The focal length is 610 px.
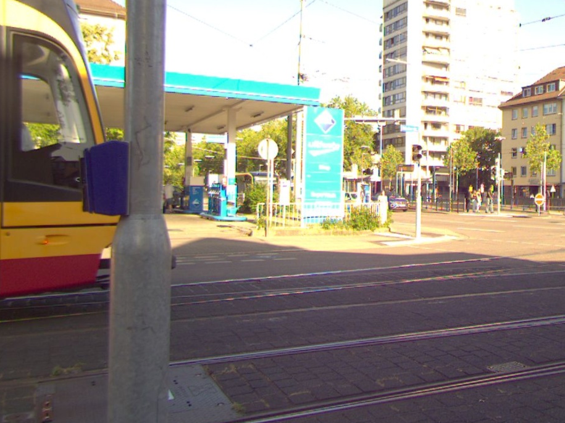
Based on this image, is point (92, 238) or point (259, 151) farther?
point (259, 151)

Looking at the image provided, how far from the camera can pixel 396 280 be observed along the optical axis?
876cm

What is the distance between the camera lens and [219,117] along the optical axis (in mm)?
32601

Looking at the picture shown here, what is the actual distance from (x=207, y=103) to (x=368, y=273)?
62.5 feet

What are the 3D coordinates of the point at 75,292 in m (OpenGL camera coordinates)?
(-2.44, -0.94, -8.12)

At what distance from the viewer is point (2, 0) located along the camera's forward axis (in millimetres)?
6220

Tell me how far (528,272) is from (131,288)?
594 cm

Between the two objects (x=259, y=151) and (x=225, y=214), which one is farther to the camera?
(x=225, y=214)

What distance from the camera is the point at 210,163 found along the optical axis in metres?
28.7

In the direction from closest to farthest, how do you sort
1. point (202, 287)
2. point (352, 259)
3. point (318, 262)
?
point (202, 287)
point (318, 262)
point (352, 259)

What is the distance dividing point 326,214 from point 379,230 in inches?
70.4

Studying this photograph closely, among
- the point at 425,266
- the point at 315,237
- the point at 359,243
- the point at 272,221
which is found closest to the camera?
the point at 425,266

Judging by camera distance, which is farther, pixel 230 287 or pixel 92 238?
pixel 230 287

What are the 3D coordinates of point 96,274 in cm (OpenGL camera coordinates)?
(-183, -60, -671)

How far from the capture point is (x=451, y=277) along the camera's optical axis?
900 cm

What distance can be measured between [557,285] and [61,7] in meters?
6.80

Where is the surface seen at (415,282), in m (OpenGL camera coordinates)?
(1.88, -0.98, -8.49)

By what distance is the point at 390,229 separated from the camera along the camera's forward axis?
65.2 ft

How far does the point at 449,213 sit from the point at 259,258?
80.5 feet

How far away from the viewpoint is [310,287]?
833 centimetres

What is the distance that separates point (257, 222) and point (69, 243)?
39.1ft

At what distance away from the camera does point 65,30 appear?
21.0 feet

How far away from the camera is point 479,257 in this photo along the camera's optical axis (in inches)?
450
